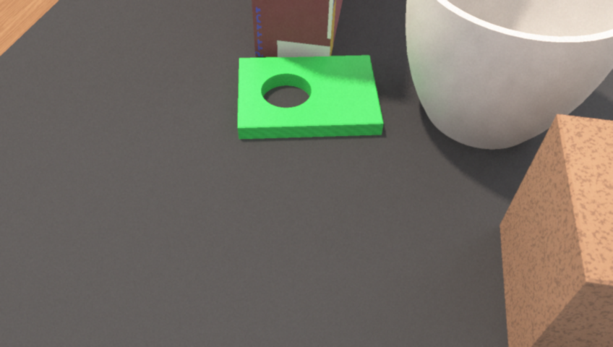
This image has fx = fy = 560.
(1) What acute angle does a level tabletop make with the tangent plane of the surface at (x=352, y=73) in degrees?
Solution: about 0°
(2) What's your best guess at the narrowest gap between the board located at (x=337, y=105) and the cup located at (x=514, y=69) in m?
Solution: about 0.019 meters
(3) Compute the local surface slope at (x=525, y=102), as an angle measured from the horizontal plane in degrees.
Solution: about 83°
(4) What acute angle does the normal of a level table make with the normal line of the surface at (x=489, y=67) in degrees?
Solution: about 87°
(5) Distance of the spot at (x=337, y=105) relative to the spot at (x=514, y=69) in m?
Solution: about 0.090 meters
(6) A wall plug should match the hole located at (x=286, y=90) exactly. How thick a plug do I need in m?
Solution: about 0.025 meters
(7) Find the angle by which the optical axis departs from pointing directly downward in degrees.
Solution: about 39°
